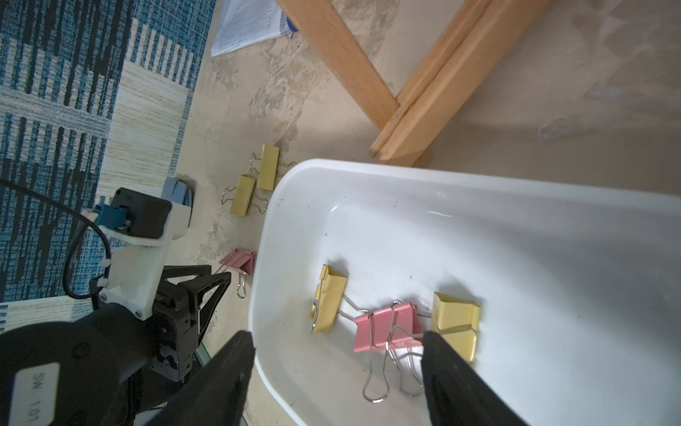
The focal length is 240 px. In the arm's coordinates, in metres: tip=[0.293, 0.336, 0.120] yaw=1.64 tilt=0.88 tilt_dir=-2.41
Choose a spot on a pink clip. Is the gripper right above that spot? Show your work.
Pink clip: pixel (408, 321)
Going straight down, the gripper lands at: (421, 307)
Error right in the image ≈ -0.007 m
Error up in the image ≈ -0.009 m
Image right, in the arm's axes = (cos(yaw), sin(yaw)) = (cos(1.64), sin(1.64)) = (-0.069, 0.998)
Image up, in the arm's axes = (-sin(yaw), cos(yaw)) = (-0.998, -0.069)
Move = error right × image right + error up × image up = -0.007 × (-0.069, 0.998) + (-0.009) × (-0.998, -0.069) = (0.009, -0.006) m
Goal = tip + move = (0.293, 0.336) + (0.009, -0.006) = (0.302, 0.330) m
Distance to move = √(0.009² + (-0.006)²) = 0.011 m
Lined up (within 0.02 m)? 0.011 < 0.02, so yes
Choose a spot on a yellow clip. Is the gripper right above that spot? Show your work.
Yellow clip: pixel (270, 151)
Going straight down, the gripper lands at: (421, 307)
Error right in the image ≈ -0.170 m
Error up in the image ≈ 0.153 m
Image right, in the arm's axes = (cos(yaw), sin(yaw)) = (cos(1.64), sin(1.64)) = (-0.069, 0.998)
Image up, in the arm's axes = (-sin(yaw), cos(yaw)) = (-0.998, -0.069)
Move = error right × image right + error up × image up = -0.170 × (-0.069, 0.998) + 0.153 × (-0.998, -0.069) = (-0.141, -0.180) m
Goal = tip + move = (0.293, 0.336) + (-0.141, -0.180) = (0.152, 0.156) m
Distance to move = √((-0.141)² + (-0.180)²) = 0.229 m
Lined up (within 0.02 m)? 0.229 ≥ 0.02, so no
